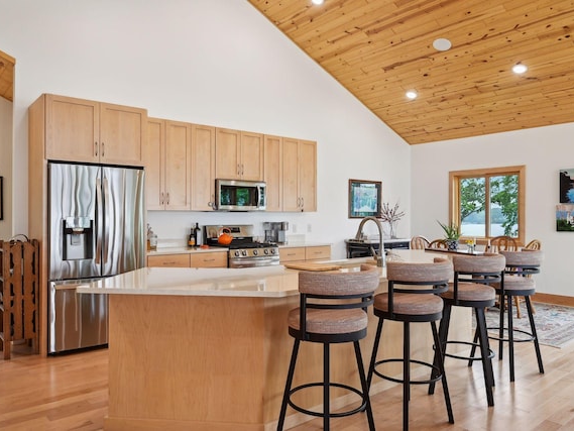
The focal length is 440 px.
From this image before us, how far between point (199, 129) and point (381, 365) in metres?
3.38

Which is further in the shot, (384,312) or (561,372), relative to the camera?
(561,372)

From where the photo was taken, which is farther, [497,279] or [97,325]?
[97,325]

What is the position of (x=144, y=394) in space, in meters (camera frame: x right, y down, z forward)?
(-0.83, 1.04, 2.58)

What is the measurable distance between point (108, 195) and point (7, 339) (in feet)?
5.03

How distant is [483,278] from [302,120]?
4.04 metres

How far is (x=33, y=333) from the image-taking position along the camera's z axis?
4.01 metres

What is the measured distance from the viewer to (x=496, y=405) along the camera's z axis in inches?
120

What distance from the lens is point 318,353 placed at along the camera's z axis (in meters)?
2.85

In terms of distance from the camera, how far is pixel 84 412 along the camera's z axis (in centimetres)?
286

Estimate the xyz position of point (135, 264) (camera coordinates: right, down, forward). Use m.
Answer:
(-1.50, 0.49, 4.40)

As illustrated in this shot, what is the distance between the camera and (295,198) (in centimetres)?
623

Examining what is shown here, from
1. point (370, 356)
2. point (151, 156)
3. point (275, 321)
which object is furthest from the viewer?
point (151, 156)

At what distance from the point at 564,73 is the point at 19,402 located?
636cm

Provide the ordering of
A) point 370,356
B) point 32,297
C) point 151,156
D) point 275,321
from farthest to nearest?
point 151,156 → point 32,297 → point 370,356 → point 275,321

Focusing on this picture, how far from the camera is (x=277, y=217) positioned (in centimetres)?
635

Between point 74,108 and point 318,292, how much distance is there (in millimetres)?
3085

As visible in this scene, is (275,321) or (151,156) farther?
(151,156)

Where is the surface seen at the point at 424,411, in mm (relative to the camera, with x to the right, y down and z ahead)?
(903, 1289, 2948)

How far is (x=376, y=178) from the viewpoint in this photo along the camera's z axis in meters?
7.73

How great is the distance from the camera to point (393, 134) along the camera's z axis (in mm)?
7983

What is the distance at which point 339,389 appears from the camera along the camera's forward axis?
9.78 feet

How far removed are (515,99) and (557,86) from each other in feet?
1.80
